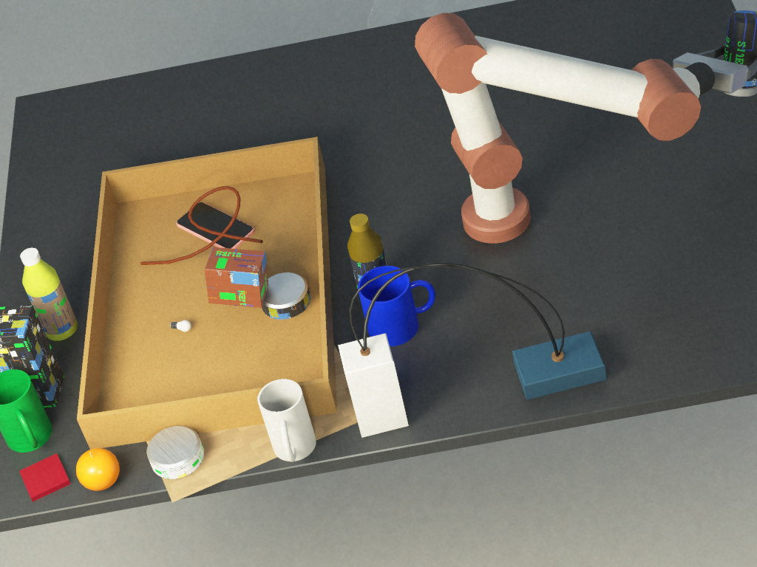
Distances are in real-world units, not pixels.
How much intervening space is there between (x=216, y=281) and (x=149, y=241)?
29.8cm

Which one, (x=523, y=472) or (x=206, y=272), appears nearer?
(x=206, y=272)

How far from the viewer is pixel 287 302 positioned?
106.45 inches

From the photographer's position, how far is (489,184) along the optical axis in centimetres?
268.9

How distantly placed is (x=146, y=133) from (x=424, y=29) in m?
0.809

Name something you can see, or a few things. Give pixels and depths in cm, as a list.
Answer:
- bottle [47, 297]: 271.3 cm
- mug [22, 413]: 254.0 cm

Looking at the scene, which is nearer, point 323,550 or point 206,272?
point 206,272

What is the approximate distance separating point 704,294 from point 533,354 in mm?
308

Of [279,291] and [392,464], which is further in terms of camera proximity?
[392,464]

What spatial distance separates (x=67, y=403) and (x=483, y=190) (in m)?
0.775

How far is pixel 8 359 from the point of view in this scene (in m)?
2.595

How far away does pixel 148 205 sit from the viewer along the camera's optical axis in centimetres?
299.5

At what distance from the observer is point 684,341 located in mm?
2552

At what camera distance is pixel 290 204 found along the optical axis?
9.618 feet

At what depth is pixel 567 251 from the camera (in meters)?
2.737

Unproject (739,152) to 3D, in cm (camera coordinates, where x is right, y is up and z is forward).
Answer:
(63.1, 22.9, 284.2)

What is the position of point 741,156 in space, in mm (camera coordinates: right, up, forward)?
(633, 221, 2833)

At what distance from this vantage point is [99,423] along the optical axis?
100.39 inches
